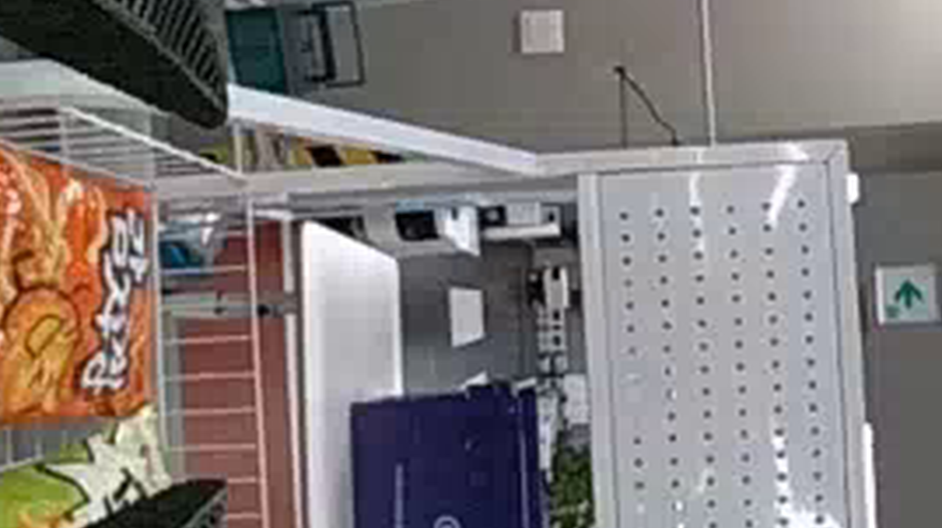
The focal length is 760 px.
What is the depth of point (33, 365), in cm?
34.5
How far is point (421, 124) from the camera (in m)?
2.27
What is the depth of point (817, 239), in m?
0.51
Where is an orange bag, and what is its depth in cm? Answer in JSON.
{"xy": [22, 291], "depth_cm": 33.2}
